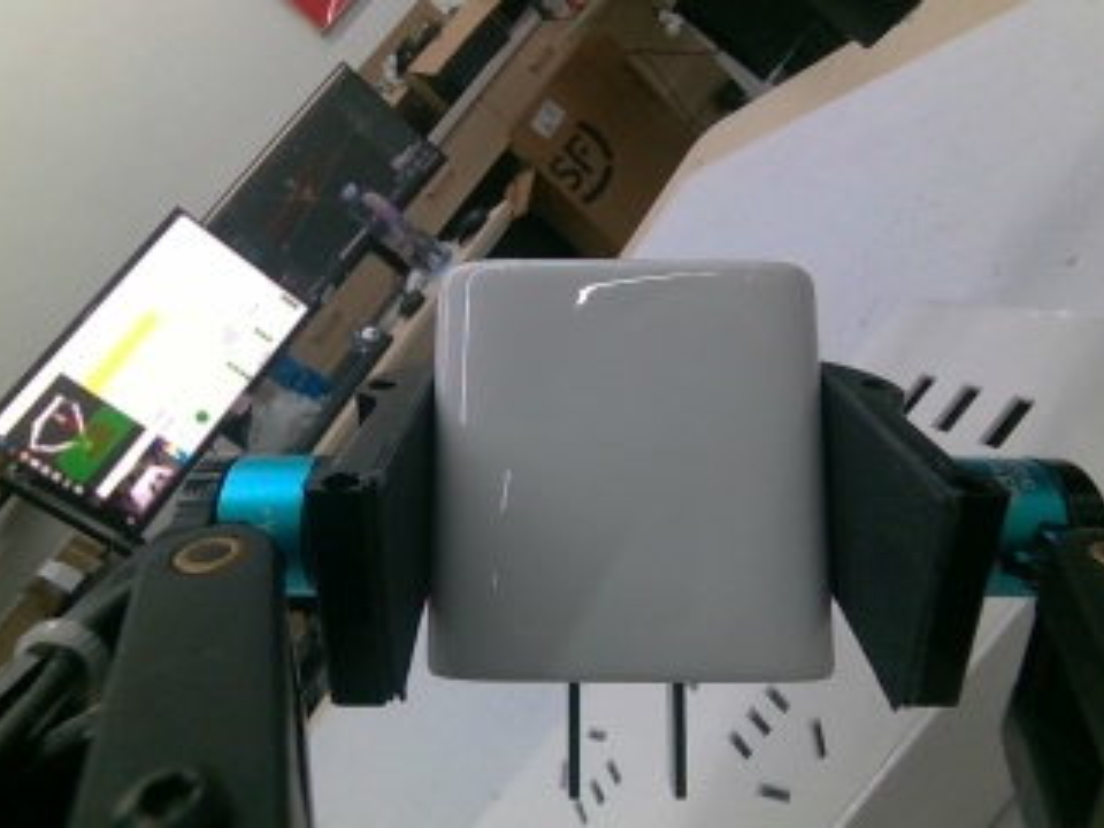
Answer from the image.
What would you say the width of the glossy white square plug adapter is?
=> roughly 4.0 centimeters
